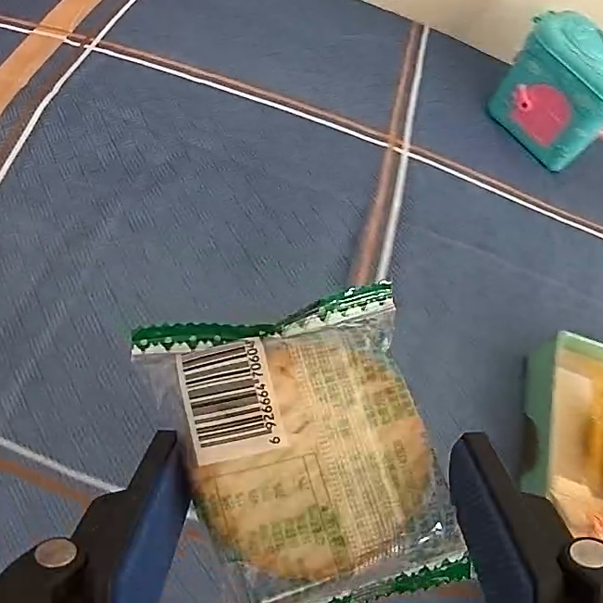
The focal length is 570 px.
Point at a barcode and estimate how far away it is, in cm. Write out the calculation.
Location: (223, 383)
Edges: (216, 348), (242, 455)
Apparent size = sqrt((242 - 216)^2 + (455 - 348)^2) = 110 px
Physical size ≈ 2.2 cm
Distance from the camera = focal length * physical size / apparent size = 570 * 2.2 / 110 = 11.4 cm
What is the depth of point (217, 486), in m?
0.100
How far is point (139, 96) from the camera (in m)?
0.288
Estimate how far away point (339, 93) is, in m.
0.333
